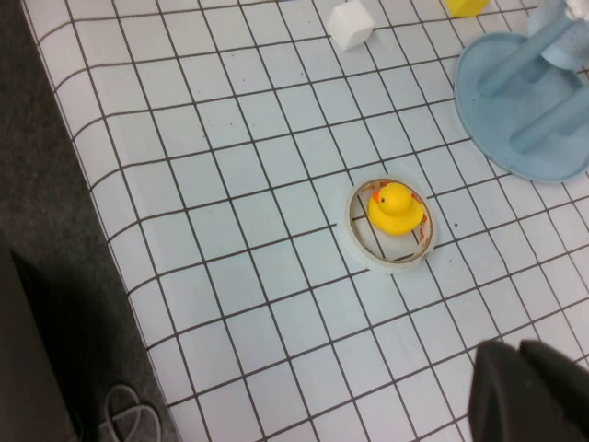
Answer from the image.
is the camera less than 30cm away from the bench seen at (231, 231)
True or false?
False
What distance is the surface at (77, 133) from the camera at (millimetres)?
About 465mm
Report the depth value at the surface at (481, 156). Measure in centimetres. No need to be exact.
About 57cm
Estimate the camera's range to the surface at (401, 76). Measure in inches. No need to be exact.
About 22in
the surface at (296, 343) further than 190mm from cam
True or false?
True
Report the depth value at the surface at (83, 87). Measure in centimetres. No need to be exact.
About 47cm
